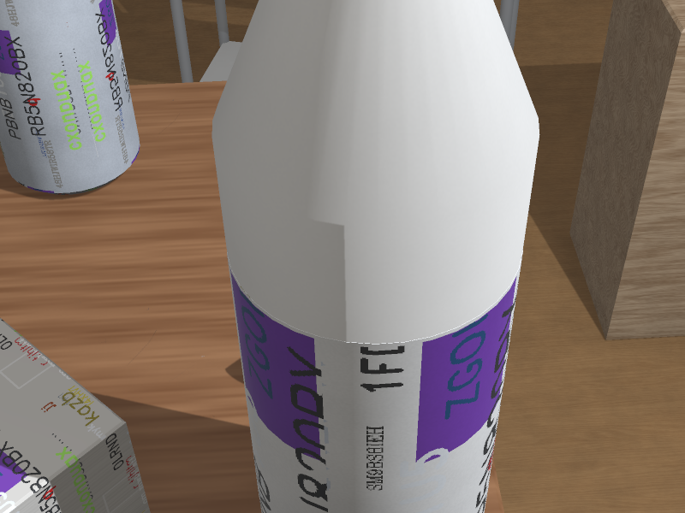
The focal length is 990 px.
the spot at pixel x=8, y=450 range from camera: 299 mm
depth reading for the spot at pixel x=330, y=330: 227 mm
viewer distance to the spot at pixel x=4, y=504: 285 mm
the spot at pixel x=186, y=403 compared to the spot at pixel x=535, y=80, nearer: the spot at pixel x=186, y=403
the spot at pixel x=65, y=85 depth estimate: 458 mm
